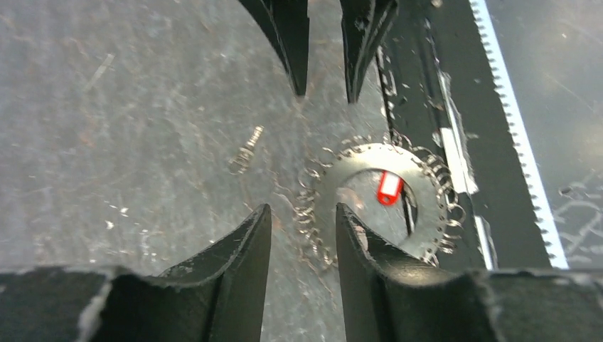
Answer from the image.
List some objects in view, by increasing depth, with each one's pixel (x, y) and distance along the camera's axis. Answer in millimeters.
- white perforated strip: [550, 234]; 279 mm
- black strip: [503, 199]; 293 mm
- silver metal ring: [446, 246]; 295 mm
- silver metal ring: [450, 224]; 299 mm
- silver metal ring: [430, 224]; 302 mm
- silver metal ring: [431, 159]; 319 mm
- silver metal ring: [308, 219]; 330 mm
- silver metal ring: [397, 139]; 332 mm
- silver metal ring: [302, 211]; 333 mm
- black strip: [416, 109]; 336 mm
- silver metal ring: [305, 195]; 337 mm
- silver metal ring: [352, 144]; 341 mm
- small metal screw: [239, 163]; 363 mm

